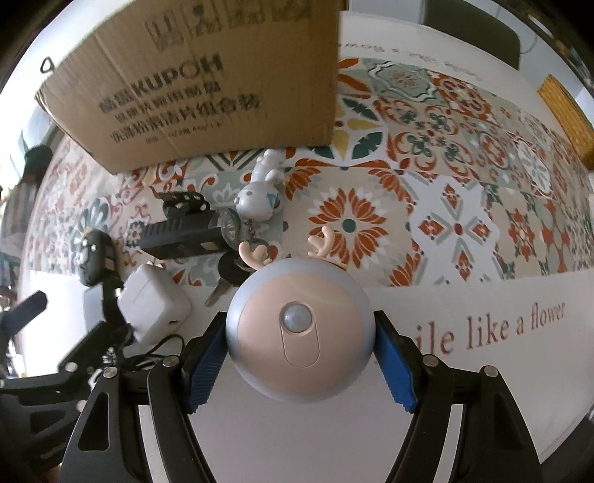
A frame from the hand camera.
- Range to pixel (x=335, y=316)? No need to be exact.
- 0.09 metres from the camera.
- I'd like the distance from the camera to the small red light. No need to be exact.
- I can't answer that: there isn't a small red light in the photo.
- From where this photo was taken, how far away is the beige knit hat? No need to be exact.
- I can't spot any beige knit hat.
- Looking at this photo, what's the depth of the round antlered night light? No need to be exact.
- The depth is 0.09 metres.
